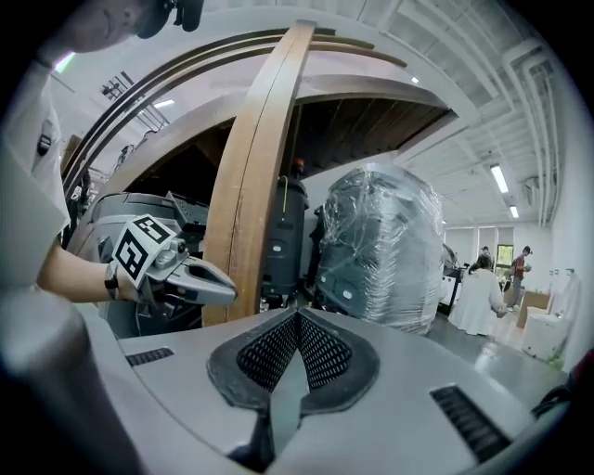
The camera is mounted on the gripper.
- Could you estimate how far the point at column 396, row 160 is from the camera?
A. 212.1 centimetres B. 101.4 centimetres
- A
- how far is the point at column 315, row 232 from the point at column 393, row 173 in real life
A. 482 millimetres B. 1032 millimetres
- B
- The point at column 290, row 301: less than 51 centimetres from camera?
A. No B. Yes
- A
